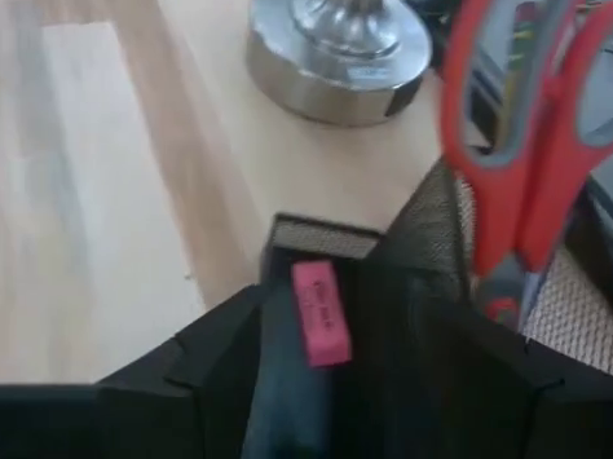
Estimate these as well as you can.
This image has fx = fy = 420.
### Distance from the jaw tips to the red-handled scissors along the approach axis? Tell me briefly.
That'd be 4.0 centimetres.

### From the wrist cam's point of view, where is the red-handled scissors relative to the gripper's aim, horizontally and vertically? Tell me briefly.
6.6 centimetres to the right and 3.6 centimetres up to line up with the red-handled scissors.

### Verify: TCP axis passes within 2 centimetres of the pink eraser. True or false?
false

### What forward advance puts the fingertips level with the pink eraser? Tell me briefly.
Still 7.4 centimetres.

